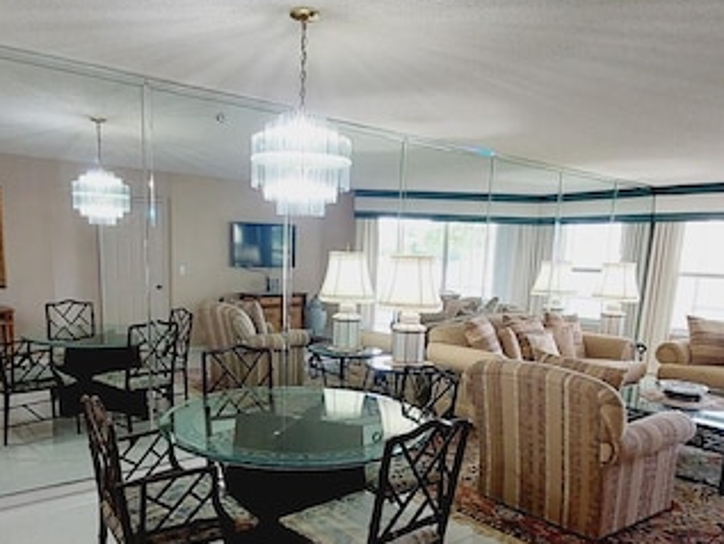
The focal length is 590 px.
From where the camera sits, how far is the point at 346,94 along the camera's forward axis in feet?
13.6

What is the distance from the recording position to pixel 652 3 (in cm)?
260

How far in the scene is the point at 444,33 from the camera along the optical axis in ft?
9.72

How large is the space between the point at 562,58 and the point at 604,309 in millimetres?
4705

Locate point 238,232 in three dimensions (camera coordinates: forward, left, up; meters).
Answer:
(5.23, 1.09, 0.30)

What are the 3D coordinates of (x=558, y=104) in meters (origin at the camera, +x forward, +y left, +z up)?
(4.24, -1.27, 1.05)

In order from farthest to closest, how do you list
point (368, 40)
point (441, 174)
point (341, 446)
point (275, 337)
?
point (441, 174) → point (275, 337) → point (368, 40) → point (341, 446)

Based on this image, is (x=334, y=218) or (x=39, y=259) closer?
(x=39, y=259)

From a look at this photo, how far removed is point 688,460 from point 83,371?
14.7ft

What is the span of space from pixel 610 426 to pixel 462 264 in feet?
15.2

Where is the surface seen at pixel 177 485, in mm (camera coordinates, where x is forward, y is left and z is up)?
(2319, 778, -898)

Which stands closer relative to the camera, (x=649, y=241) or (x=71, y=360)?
(x=71, y=360)

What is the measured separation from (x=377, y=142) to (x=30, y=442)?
3745 millimetres

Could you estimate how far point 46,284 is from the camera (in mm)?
4350

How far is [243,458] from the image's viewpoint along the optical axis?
2.06m

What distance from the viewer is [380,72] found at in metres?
3.62

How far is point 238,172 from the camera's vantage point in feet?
18.1

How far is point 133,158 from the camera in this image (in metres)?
4.43

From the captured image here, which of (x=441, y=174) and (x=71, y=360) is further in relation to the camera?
(x=441, y=174)

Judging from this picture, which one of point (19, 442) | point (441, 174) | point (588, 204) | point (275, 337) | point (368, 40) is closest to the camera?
point (368, 40)

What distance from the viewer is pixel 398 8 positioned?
2.67 m

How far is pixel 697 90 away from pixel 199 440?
3.48m

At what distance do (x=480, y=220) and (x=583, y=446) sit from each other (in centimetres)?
480
